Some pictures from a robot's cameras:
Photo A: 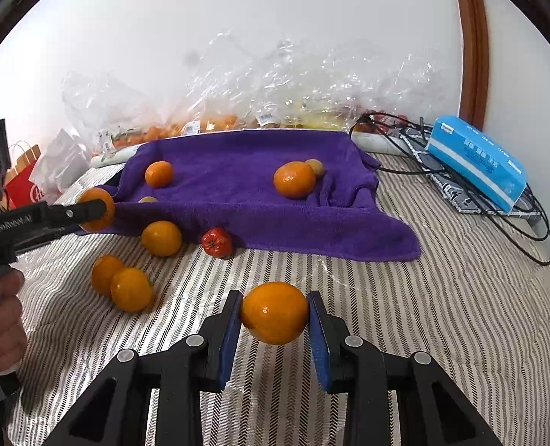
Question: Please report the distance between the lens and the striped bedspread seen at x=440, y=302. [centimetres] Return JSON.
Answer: {"estimate_cm": 13.6}

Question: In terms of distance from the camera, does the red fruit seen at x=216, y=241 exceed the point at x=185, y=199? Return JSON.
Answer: {"estimate": false}

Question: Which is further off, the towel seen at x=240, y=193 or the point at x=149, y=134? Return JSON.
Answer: {"estimate": "point at x=149, y=134"}

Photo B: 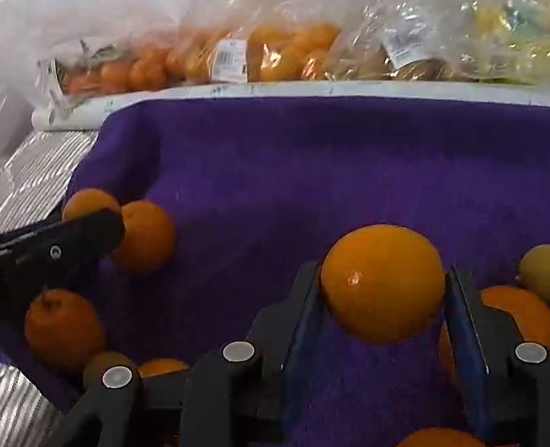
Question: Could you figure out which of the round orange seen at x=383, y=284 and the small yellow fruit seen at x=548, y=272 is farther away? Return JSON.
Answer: {"estimate": "small yellow fruit"}

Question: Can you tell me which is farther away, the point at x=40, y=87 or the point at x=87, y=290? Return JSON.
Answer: {"estimate": "point at x=40, y=87"}

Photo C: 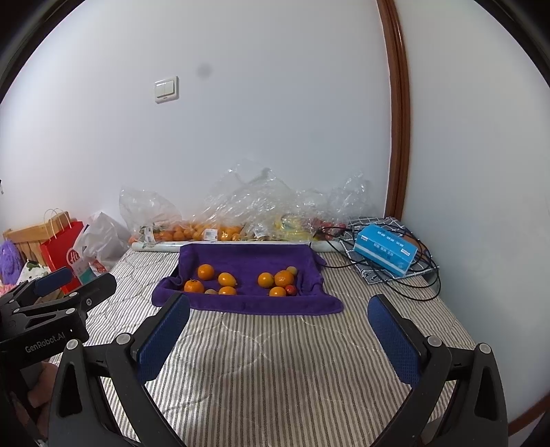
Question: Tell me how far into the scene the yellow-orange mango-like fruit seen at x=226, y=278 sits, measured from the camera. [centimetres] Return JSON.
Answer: {"estimate_cm": 44.5}

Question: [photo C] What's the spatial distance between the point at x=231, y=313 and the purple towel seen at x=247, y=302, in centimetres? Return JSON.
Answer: {"estimate_cm": 4.7}

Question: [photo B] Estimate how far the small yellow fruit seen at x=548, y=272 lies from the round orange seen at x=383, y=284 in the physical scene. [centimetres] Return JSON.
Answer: {"estimate_cm": 7.9}

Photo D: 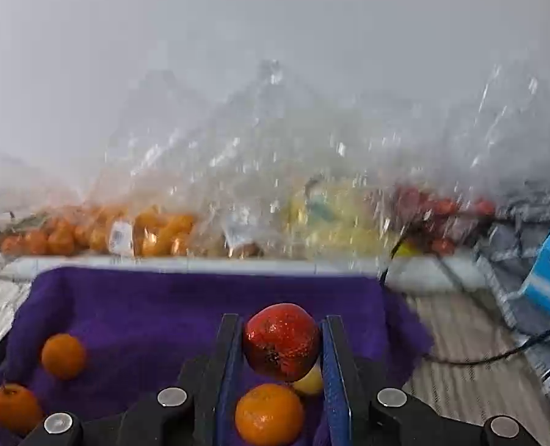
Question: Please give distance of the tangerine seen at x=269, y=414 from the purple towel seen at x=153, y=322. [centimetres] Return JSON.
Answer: {"estimate_cm": 16.8}

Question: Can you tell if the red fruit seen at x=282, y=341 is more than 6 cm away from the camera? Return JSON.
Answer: {"estimate": true}

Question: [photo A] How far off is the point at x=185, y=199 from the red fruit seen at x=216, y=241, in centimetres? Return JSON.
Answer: {"estimate_cm": 11.0}

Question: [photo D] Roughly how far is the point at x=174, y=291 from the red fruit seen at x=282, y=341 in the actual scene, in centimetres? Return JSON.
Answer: {"estimate_cm": 25.2}

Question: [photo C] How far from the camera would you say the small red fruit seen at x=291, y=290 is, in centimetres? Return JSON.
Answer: {"estimate_cm": 42.3}

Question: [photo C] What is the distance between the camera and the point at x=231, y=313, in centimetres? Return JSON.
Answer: {"estimate_cm": 39.6}

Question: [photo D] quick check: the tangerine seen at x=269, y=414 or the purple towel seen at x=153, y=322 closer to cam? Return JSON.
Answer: {"estimate": "tangerine"}

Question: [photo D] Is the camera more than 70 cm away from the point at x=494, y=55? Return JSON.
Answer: {"estimate": false}

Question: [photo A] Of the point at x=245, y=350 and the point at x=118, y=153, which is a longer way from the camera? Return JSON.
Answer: {"estimate": "point at x=118, y=153"}

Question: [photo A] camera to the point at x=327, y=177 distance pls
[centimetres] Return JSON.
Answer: {"estimate_cm": 26.1}

